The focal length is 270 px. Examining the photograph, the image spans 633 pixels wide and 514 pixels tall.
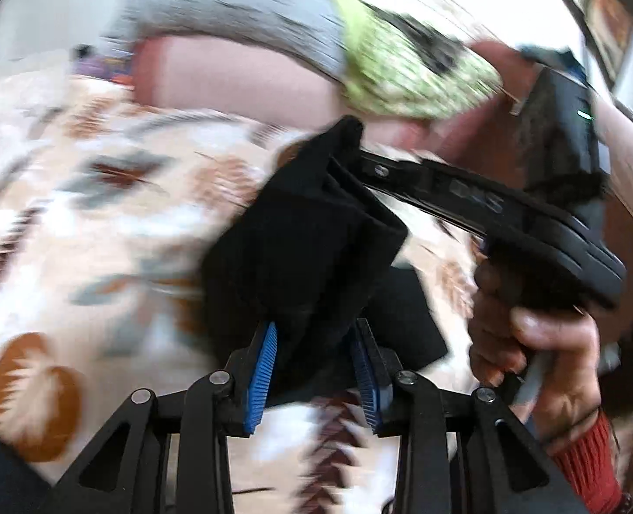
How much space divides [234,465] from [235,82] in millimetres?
646

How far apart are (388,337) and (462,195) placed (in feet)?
0.558

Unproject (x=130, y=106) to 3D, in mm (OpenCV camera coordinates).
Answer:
(-407, -331, 416)

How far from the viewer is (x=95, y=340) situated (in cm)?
16.0

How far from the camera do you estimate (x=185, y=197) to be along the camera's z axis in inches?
11.96

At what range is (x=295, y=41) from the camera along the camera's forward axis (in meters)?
0.446

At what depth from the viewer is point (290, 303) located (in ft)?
0.351

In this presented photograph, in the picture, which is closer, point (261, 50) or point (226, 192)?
point (226, 192)

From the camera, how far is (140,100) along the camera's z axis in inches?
17.43

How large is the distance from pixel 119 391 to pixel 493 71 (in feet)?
3.205

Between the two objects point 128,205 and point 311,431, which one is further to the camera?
point 128,205

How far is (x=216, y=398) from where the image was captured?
67mm

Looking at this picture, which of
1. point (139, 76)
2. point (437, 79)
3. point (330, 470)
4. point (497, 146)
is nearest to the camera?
point (330, 470)

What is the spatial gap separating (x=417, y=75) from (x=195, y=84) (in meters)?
0.500

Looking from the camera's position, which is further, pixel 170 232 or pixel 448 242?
pixel 448 242

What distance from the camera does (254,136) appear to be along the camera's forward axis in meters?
0.465

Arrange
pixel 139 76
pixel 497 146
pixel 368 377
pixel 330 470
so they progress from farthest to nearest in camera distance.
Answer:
pixel 497 146 > pixel 139 76 > pixel 330 470 > pixel 368 377

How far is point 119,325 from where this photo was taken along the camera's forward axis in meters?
0.180

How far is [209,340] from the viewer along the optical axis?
0.209 meters

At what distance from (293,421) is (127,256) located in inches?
8.69

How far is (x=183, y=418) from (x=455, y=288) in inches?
15.99

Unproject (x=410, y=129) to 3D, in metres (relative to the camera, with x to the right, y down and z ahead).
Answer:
(0.265, -0.356, 0.659)

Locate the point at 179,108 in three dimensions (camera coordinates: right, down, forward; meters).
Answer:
(-0.309, -0.336, 0.485)
